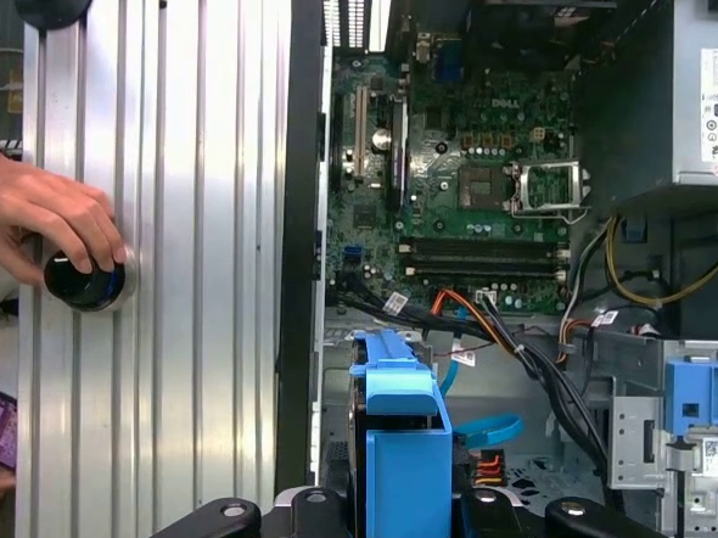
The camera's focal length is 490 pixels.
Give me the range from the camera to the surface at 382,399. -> It's 11.3 cm away.
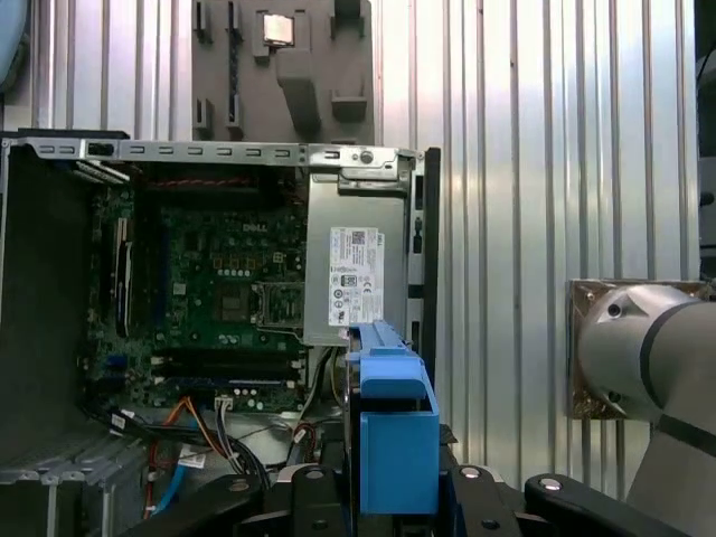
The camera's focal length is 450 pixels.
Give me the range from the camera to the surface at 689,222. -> It's 51.8 cm away.
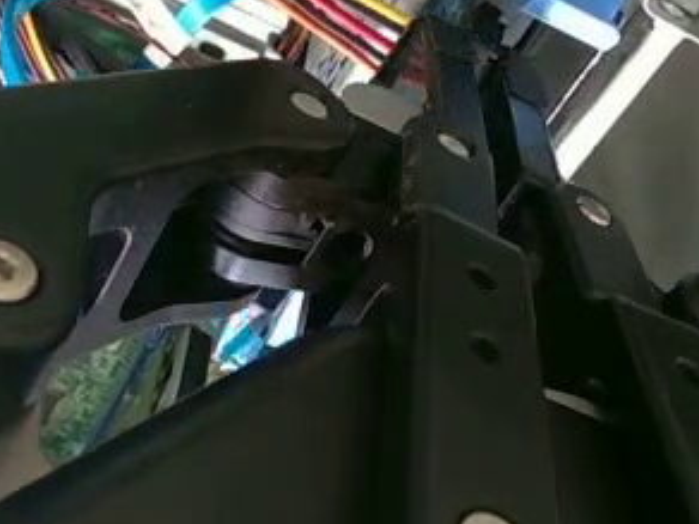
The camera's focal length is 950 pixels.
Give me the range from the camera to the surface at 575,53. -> It's 15.8 cm away.
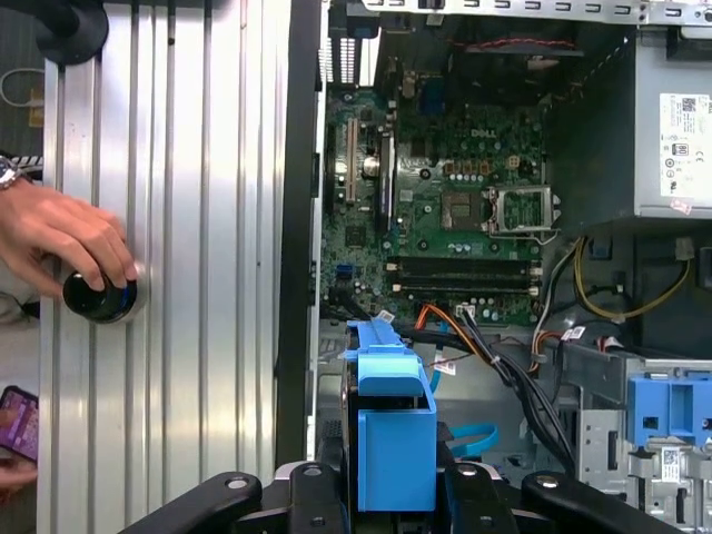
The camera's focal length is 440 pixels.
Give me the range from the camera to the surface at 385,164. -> It's 39.6 cm away.
